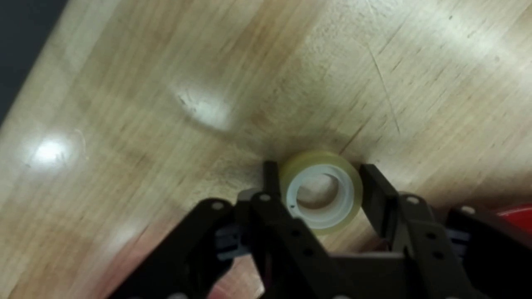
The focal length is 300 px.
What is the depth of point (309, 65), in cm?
14.7
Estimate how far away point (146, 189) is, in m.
0.16
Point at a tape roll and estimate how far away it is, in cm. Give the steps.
Pixel: (326, 219)
Edge pixels: (293, 156), (349, 222)
Span in the image = √((349 − 293)² + (222 − 156)²) = 87 px
Real span ≈ 4.7 cm
Depth = focal length × real span ÷ span in the image = 300 × 4.7 ÷ 87 = 16.2 cm
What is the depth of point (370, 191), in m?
0.15
